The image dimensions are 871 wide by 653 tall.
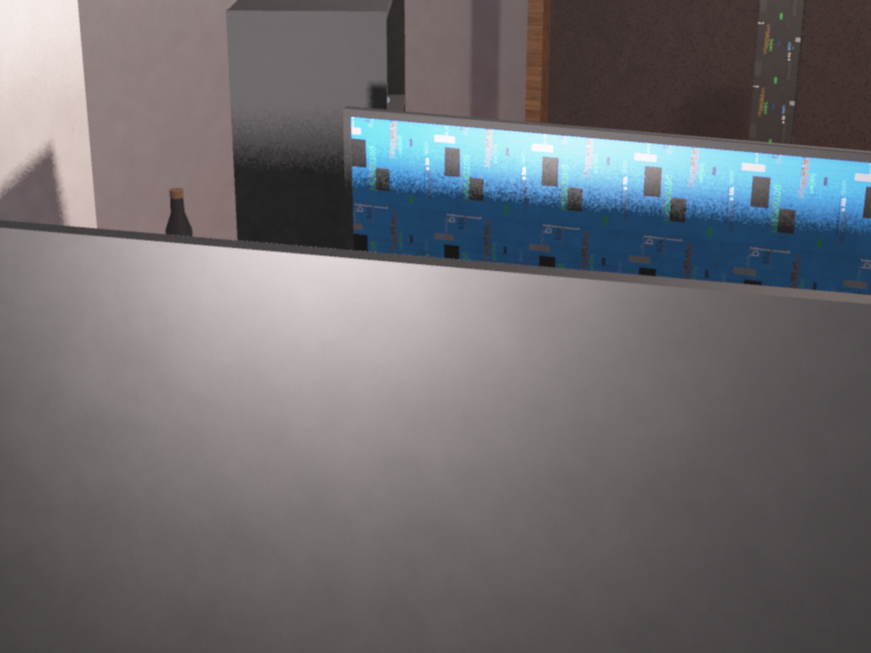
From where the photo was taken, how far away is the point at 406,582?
48.18 inches

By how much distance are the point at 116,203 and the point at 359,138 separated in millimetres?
3199

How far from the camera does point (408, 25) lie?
5.327m

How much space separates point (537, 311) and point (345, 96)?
0.529 m

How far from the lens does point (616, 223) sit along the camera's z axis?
1390 millimetres

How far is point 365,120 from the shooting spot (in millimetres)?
1448

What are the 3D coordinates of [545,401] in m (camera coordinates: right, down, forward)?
(0.086, 0.059, 1.131)

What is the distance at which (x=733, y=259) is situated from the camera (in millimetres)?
1360

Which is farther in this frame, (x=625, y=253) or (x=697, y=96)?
(x=697, y=96)

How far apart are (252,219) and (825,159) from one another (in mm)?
631

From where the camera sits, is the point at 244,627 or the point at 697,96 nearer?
the point at 244,627

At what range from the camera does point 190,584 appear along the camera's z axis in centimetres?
128.4

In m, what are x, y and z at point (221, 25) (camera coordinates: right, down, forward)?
(-0.691, -0.972, 4.660)

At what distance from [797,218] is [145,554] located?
0.666 metres

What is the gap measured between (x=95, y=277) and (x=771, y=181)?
61.0 centimetres

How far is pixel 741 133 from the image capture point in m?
5.426

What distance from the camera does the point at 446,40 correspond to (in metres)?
5.509

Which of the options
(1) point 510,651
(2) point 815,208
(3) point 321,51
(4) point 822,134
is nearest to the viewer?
(1) point 510,651

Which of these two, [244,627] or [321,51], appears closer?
[244,627]

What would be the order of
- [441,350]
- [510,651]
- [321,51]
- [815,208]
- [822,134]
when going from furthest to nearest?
[822,134]
[321,51]
[815,208]
[510,651]
[441,350]

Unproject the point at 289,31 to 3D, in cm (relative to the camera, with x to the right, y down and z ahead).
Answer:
(-15.4, -31.1, 152.3)

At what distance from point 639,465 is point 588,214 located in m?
0.345

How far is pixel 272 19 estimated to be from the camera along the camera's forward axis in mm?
1519
